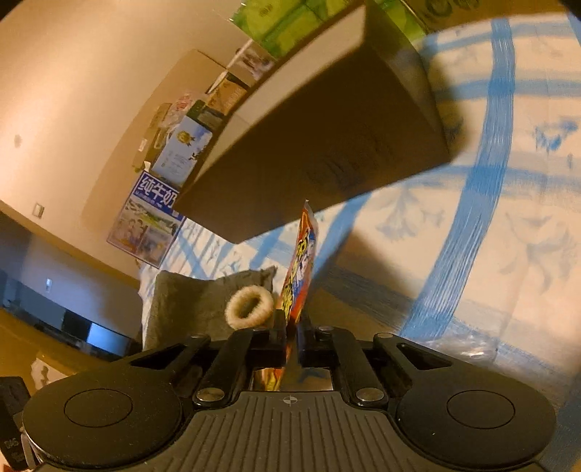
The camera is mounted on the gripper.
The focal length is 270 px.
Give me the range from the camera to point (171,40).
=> 1.309 metres
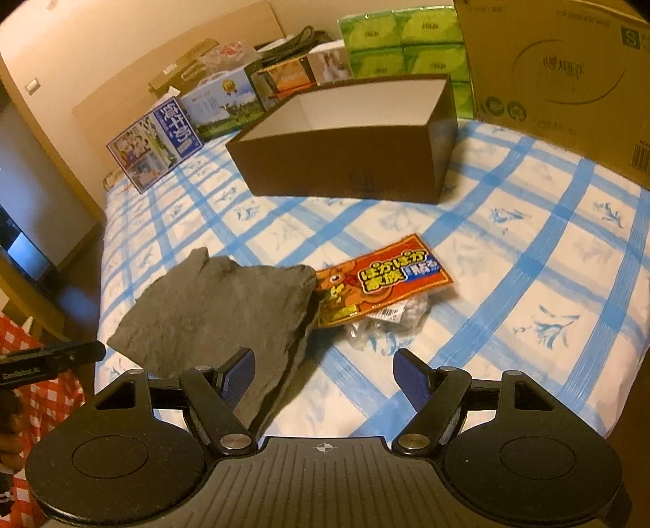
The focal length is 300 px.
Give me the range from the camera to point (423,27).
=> 0.407 metres
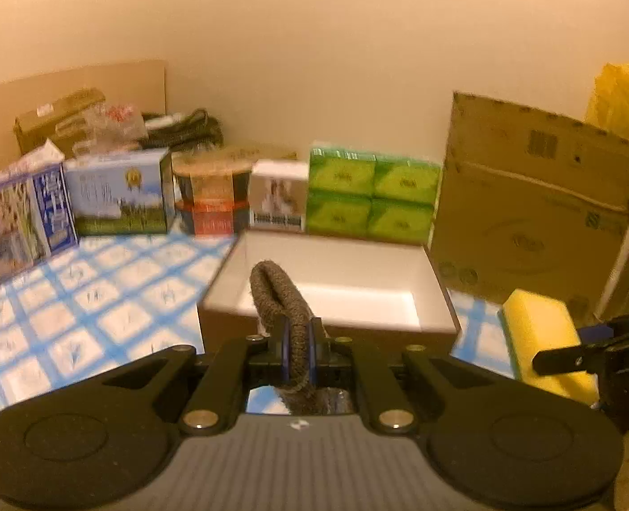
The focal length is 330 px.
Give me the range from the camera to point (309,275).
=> 0.649 metres
